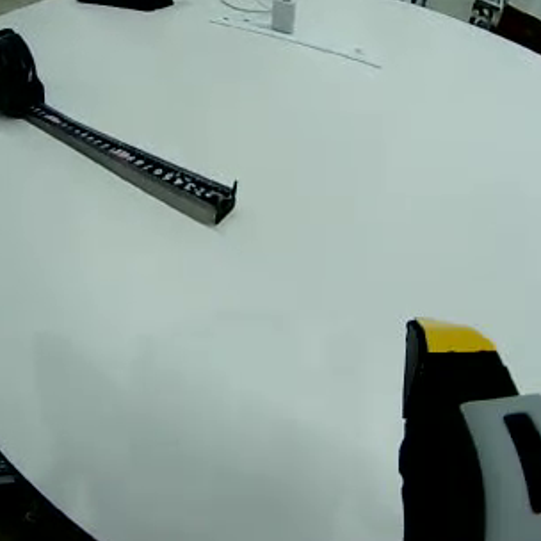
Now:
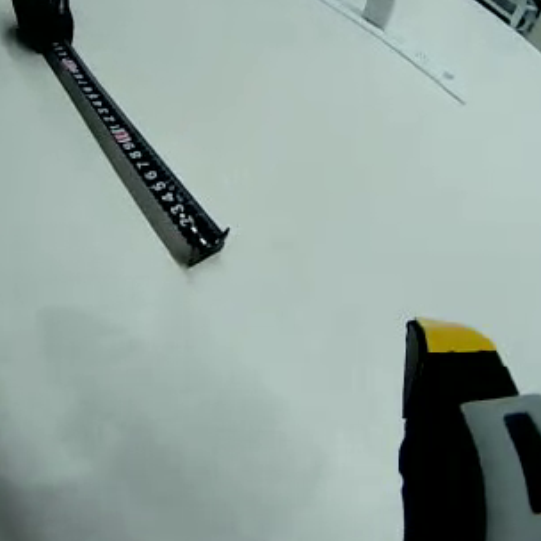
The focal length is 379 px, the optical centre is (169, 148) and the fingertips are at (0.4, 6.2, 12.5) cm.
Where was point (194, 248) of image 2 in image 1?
[217, 209]
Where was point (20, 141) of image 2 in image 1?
[31, 181]
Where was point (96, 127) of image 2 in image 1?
[94, 155]
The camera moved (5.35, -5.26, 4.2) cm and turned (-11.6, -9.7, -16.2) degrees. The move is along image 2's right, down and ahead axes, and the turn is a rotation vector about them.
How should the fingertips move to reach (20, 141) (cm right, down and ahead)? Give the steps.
In image 1: (31, 181)
Lens distortion: small
Corrected for the turn = (31, 181) rotated by (11.6, 9.7, 16.2) degrees = (105, 75)
Shift in x = 105 - 20 = 85 px
Pixels from centre = 105 - 169 = -64 px
Depth = (focal length · move right - pixels from centre · move ahead) / shift = (379 · 5.35 - (-64) · 4.2) / 85 = (2027.65 - (-268.8)) / 85 = 2296.45 / 85 = 27.0 cm
Right of the camera ≈ -11.3 cm
Down from the camera ≈ -0.5 cm
Offset = (right, down, depth) - fingertips = (-11.3, -0.5, 27.0) - (0.4, 6.2, 12.5) = (-11.7, -6.7, 14.5) cm
Between the fingers? no
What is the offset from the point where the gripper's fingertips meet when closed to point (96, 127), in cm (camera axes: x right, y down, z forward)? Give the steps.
In image 1: (94, 155)
Lens distortion: small
Corrected for the turn = (94, 155) rotated by (11.6, 9.7, 16.2) degrees = (170, 66)
Shift in x = 170 - 96 = 74 px
Pixels from centre = 170 - 169 = 1 px
Depth = (focal length · move right - pixels from centre · move ahead) / shift = (379 · 5.35 - 1 · 4.2) / 74 = (2027.65 - 4.2) / 74 = 2023.45 / 74 = 27.3 cm
Right of the camera = (x - centre x) · depth / focal length = (96 - 169) · 27.3 / 379 = -5.3 cm
Down from the camera = (y - centre y) · depth / focal length = (127 - 148) · 27.3 / 379 = -1.5 cm
Offset = (right, down, depth) - fingertips = (-5.3, -1.5, 27.3) - (0.4, 6.2, 12.5) = (-5.7, -7.7, 14.8) cm
Between the fingers? no
